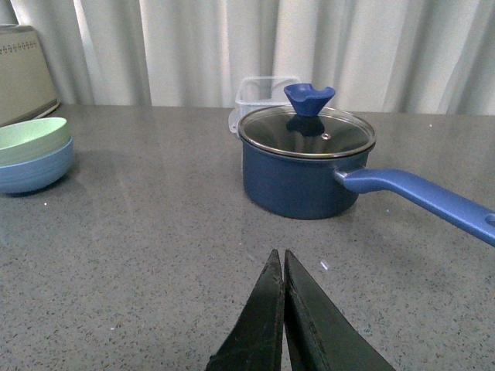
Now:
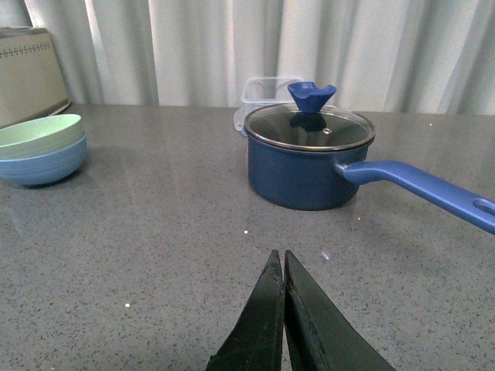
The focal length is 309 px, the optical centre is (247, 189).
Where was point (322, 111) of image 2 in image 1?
[320, 114]
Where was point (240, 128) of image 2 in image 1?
[235, 131]
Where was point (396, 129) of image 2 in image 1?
[395, 130]
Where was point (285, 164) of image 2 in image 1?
[281, 171]
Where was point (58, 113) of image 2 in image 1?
[45, 115]
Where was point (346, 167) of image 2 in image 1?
[346, 175]
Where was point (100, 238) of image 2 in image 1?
[86, 252]
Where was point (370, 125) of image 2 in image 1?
[371, 129]
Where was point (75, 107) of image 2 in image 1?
[64, 108]
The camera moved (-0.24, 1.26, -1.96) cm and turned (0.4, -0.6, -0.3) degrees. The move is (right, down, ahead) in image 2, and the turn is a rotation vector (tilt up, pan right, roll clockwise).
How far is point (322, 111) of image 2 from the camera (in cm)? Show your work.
Match in image 1: (320, 114)
Lens distortion: small
With the camera's turn undone = (320, 114) rotated by (-0.4, 0.6, 0.3) degrees = (324, 116)
Shift in y = 116 - 111 = 5 px, too small to triangulate
Depth ≈ 43.2 cm
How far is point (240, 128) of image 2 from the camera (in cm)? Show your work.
Match in image 1: (235, 131)
Lens distortion: small
With the camera's turn undone = (235, 131) rotated by (-0.4, 0.6, 0.3) degrees = (239, 133)
Shift in y = 133 - 128 = 5 px, too small to triangulate
Depth ≈ 63.1 cm
